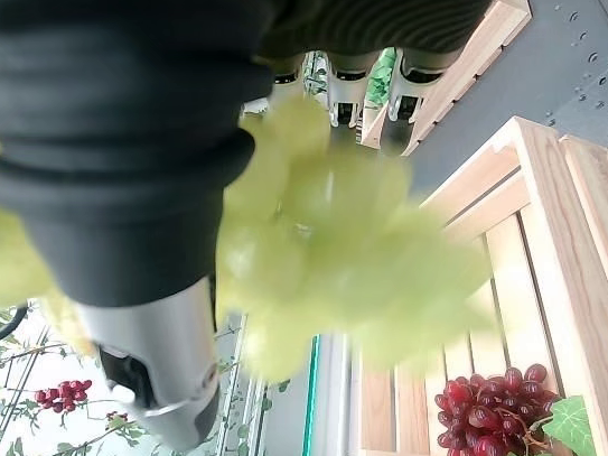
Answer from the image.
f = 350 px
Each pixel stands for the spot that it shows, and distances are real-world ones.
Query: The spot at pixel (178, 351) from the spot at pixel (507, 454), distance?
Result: ~33.4 centimetres
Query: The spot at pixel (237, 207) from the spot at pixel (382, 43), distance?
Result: ~6.1 centimetres
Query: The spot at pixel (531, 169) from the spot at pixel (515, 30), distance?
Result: ~32.7 centimetres
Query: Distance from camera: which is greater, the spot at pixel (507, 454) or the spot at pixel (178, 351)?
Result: the spot at pixel (507, 454)
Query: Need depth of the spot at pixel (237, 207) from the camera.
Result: ~11.1 centimetres
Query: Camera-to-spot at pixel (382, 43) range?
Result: ~9.4 centimetres
